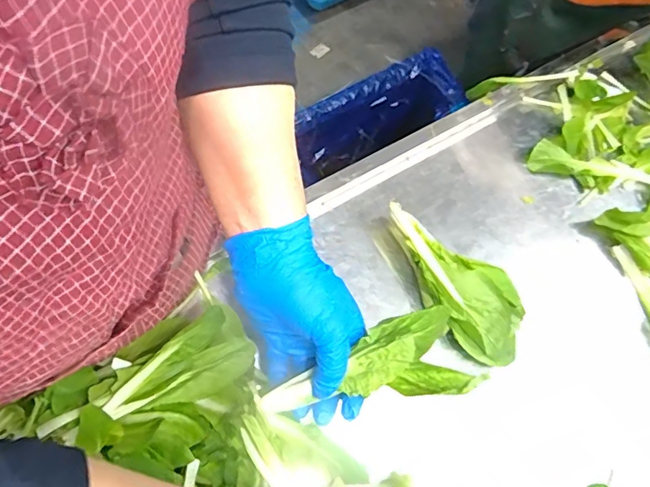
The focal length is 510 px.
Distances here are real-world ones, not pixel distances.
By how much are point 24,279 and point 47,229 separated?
0.024 metres

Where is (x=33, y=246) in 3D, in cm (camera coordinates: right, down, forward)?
(-12.5, 0.1, 20.6)

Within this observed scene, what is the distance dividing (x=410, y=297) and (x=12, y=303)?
1.475 feet

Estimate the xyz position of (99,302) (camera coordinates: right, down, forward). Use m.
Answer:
(-0.124, 0.033, 0.269)

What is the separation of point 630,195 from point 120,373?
0.603 m

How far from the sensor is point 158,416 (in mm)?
424

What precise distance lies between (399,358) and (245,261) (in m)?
0.133

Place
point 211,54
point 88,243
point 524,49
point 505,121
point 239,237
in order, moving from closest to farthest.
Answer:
point 88,243, point 211,54, point 239,237, point 505,121, point 524,49

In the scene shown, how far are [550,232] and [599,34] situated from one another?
0.325 metres

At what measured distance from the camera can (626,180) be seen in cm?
64.2

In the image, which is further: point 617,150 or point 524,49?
point 524,49

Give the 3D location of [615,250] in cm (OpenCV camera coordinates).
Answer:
(32.3, 0.7, 60.5)

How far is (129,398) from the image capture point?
0.421 m

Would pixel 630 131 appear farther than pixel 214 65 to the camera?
Yes

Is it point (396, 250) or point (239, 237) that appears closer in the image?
point (239, 237)

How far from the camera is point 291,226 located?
353 mm

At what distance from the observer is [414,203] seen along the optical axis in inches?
24.10

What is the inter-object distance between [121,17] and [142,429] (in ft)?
1.111

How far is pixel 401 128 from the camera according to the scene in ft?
3.440

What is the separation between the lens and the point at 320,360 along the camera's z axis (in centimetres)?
35.8

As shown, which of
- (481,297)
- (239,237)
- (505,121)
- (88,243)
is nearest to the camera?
(88,243)

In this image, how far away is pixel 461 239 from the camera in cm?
60.1

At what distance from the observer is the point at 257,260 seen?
13.97 inches
